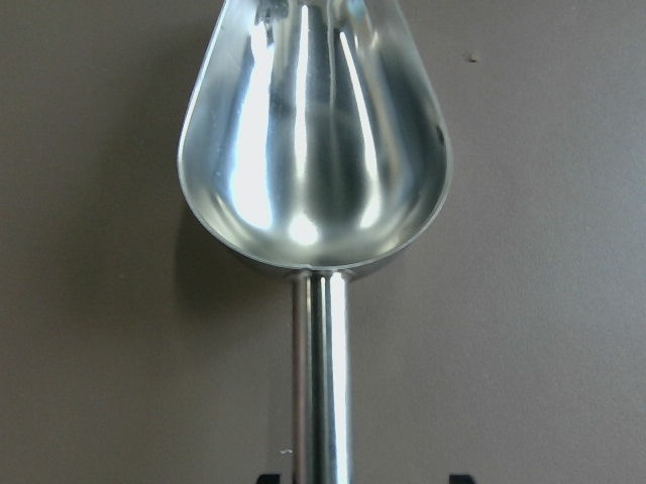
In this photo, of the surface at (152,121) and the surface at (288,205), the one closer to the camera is the surface at (288,205).
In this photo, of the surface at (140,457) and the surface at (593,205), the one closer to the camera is the surface at (140,457).
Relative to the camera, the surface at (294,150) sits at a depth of 185 millimetres.
